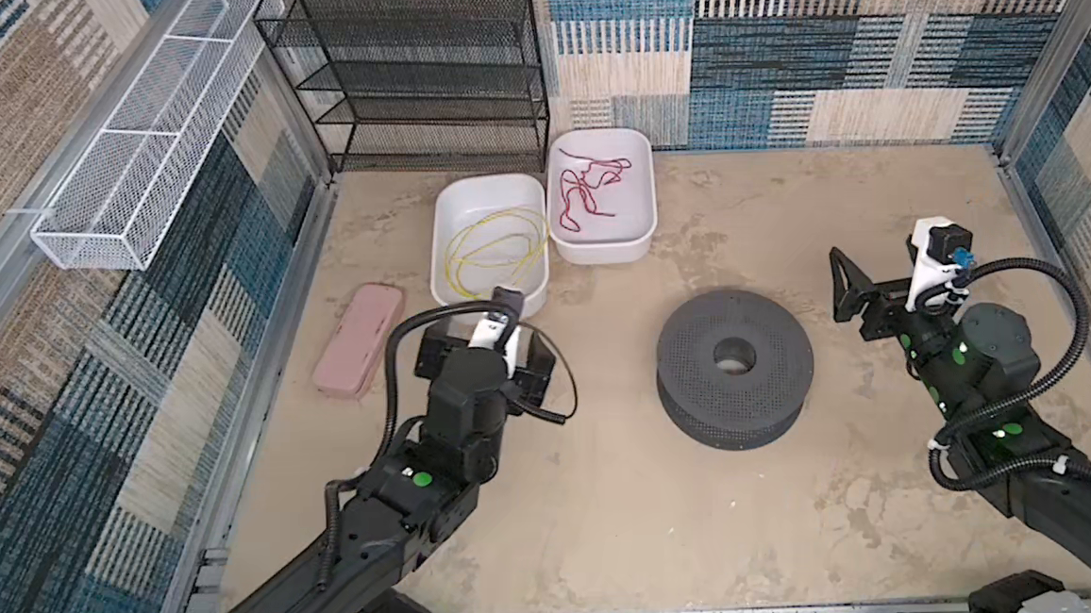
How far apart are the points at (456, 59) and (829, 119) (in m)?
0.633
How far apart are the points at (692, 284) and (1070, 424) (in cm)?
52.8
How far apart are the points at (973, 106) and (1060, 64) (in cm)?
14.2
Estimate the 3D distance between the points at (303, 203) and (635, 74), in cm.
60.3
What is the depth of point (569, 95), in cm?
118.6
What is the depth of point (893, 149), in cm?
127.2
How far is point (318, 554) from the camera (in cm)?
51.6
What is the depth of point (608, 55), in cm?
112.6
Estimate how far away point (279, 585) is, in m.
0.494
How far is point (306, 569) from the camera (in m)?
0.503
